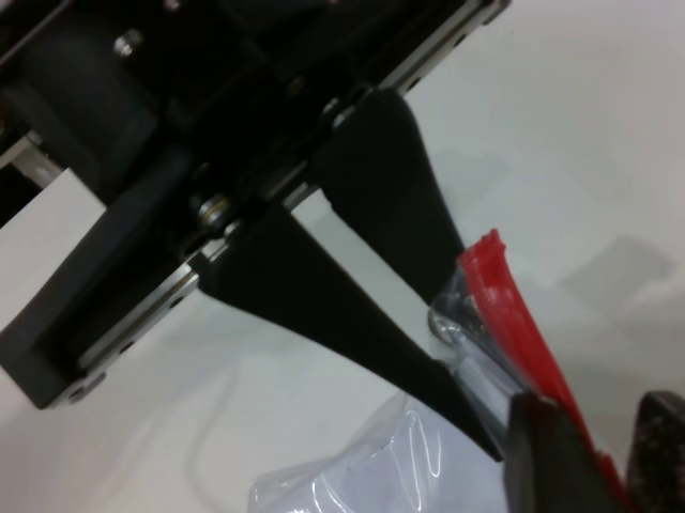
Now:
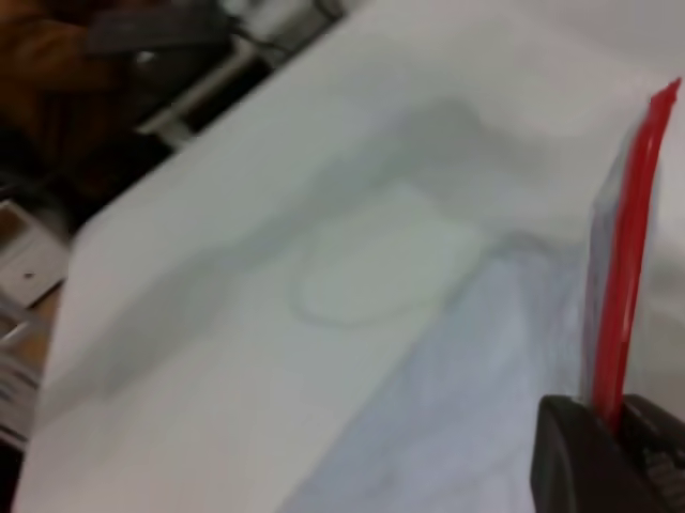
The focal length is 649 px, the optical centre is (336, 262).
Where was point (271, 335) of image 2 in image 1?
[183, 410]
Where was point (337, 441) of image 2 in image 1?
out of view
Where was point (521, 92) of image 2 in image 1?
[423, 100]
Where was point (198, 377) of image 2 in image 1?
[101, 473]
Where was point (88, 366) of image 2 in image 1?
out of view
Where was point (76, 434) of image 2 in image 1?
out of view
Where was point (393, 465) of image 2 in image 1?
out of view
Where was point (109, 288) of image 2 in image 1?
out of view
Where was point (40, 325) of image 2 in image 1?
out of view
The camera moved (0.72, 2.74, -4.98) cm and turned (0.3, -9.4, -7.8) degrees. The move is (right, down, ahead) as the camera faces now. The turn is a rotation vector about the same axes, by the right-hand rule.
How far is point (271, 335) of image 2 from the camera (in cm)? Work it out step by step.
In image 1: (183, 410)
Lens distortion: small
Without the rotation = (183, 410) rotated by (-0.3, 9.4, 7.8) degrees = (273, 395)
Shift in y = 395 - 335 = 60 px
Pixels from centre = 395 - 262 = 133 px
Depth = (focal length * move down - pixels from centre * move ahead) / shift = (649 * 2.74 - 133 * (-4.98)) / 60 = (1778.26 - (-662.34)) / 60 = 2440.6 / 60 = 40.7 cm
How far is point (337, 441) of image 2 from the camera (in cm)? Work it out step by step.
In image 1: out of view, so can't triangulate
Depth by eye ~ 31.8 cm
